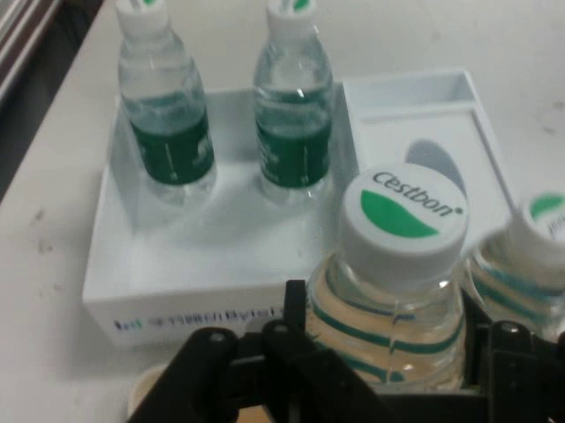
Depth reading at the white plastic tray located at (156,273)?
About 0.440 m
